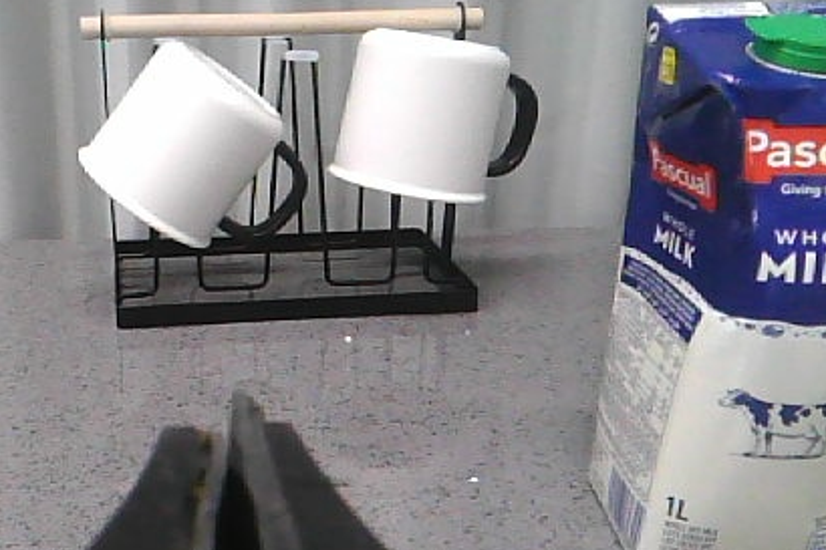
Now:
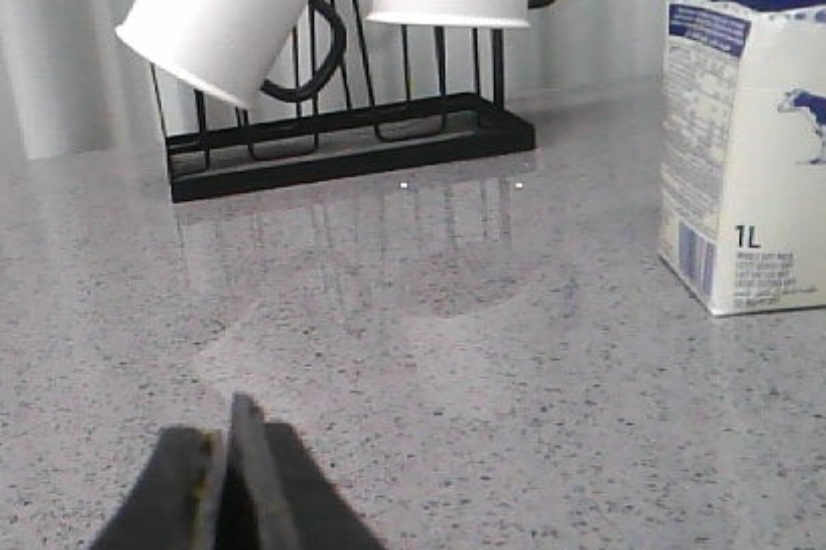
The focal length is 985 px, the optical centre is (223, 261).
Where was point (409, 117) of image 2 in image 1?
[359, 247]
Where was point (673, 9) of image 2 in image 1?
[627, 260]
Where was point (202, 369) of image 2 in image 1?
out of view
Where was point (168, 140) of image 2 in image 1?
[117, 242]
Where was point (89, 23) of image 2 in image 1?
[50, 104]
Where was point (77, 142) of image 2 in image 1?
[24, 225]
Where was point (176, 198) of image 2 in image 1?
[120, 322]
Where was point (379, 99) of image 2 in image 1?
[331, 223]
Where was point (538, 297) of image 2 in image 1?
[471, 521]
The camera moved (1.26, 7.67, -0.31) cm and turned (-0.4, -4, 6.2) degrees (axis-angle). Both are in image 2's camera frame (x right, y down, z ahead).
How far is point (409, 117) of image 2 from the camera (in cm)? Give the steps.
In image 1: (359, 247)
Lens distortion: small
With the camera's turn undone = (359, 247) rotated by (0.4, 4, -6.2) degrees = (427, 221)
Disparity in y = 221 - 117 = 104 px
Pixels from centre = 221 - 261 = -40 px
Depth = (focal length * move down - pixels from centre * move ahead) / disparity = (985 * 7.67 - (-40) * (-0.31)) / 104 = (7554.95 - 12.4) / 104 = 7542.55 / 104 = 72.5 cm
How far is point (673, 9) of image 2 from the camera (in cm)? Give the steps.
In image 1: (627, 260)
Lens distortion: small
With the camera's turn undone = (627, 260) rotated by (0.4, 4, -6.2) degrees = (707, 204)
Disparity in y = 204 - 9 = 195 px
Pixels from centre = 204 - 261 = -57 px
Depth = (focal length * move down - pixels from centre * move ahead) / disparity = (985 * 7.67 - (-57) * (-0.31)) / 195 = (7554.95 - 17.67) / 195 = 7537.28 / 195 = 38.7 cm
